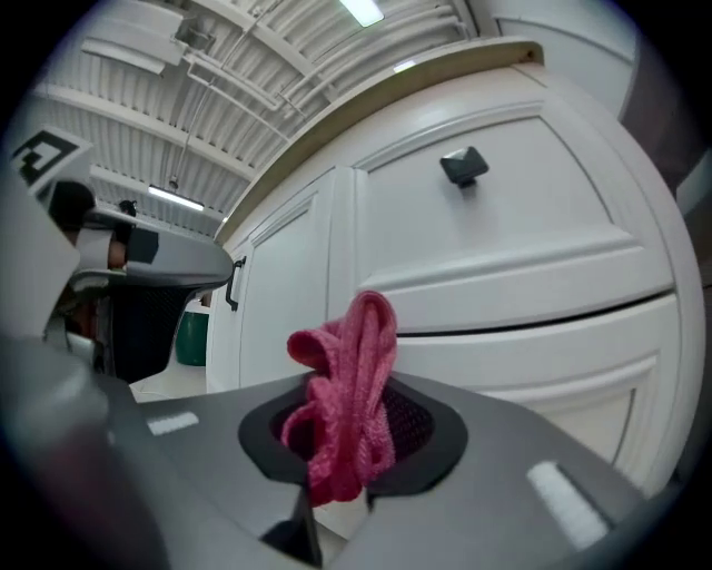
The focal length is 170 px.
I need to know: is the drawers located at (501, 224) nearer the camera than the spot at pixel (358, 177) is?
Yes.

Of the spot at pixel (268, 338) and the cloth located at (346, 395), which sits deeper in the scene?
The spot at pixel (268, 338).

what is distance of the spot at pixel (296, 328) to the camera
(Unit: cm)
Approximately 18.3 cm.

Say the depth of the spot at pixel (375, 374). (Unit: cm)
Approximately 8.7 cm.

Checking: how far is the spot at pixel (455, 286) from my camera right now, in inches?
Approximately 3.8 in.

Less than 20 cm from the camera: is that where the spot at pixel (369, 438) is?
Yes.

